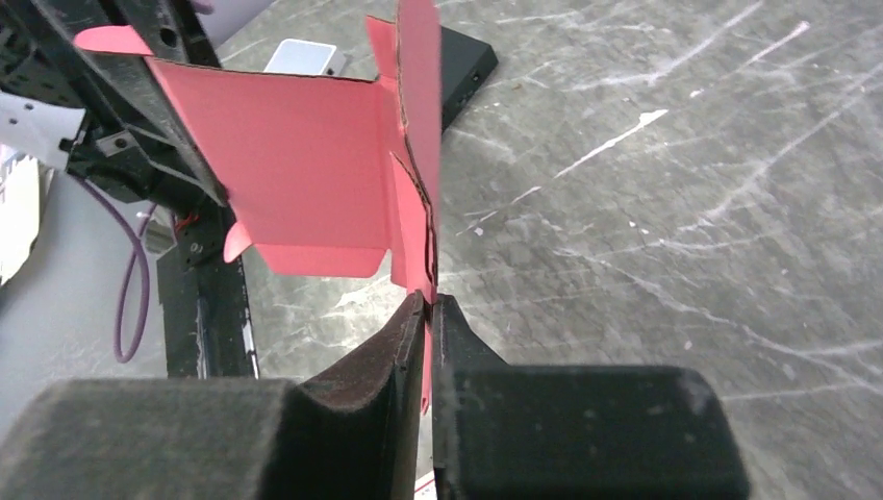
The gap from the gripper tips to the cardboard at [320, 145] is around 8.9 centimetres.
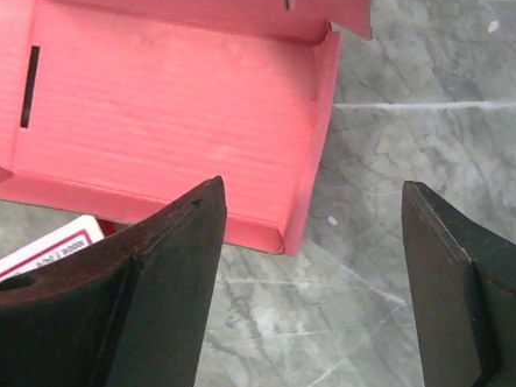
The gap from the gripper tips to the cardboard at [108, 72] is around 11.7 centimetres.
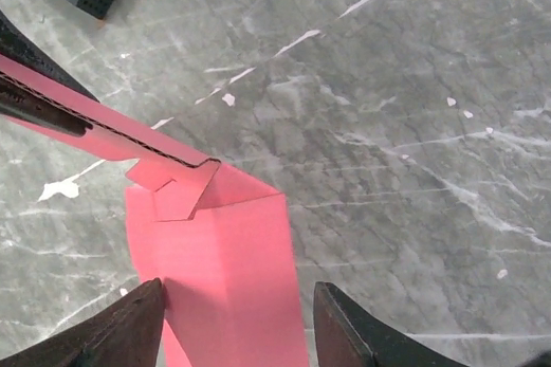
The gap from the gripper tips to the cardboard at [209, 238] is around 2.3 centimetres.
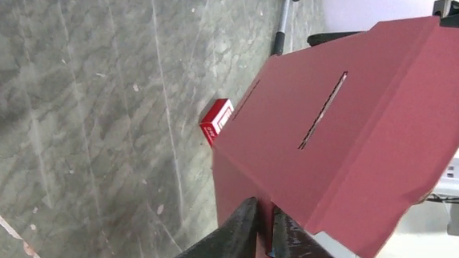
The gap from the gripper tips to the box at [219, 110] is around 19.1 centimetres.
